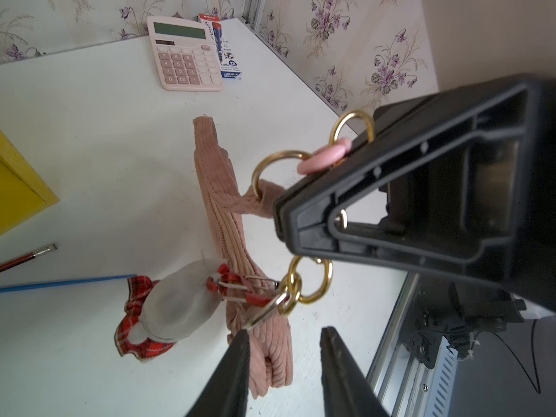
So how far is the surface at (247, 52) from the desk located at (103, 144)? About 397 millimeters apart.
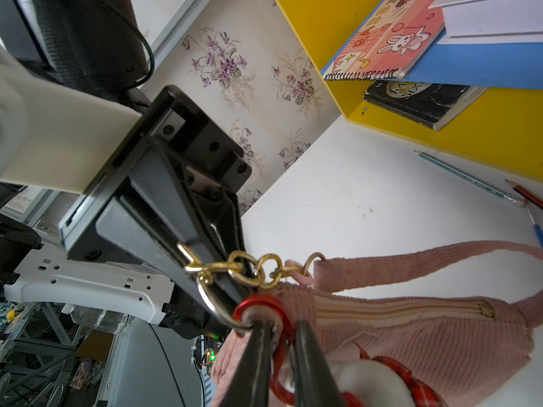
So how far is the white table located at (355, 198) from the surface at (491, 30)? About 269 millimeters apart.
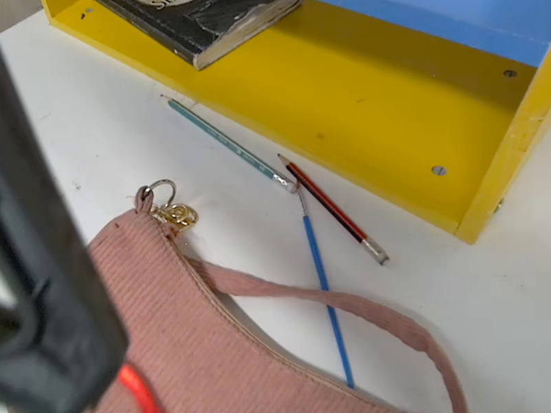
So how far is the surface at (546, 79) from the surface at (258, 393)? About 207 millimeters apart.
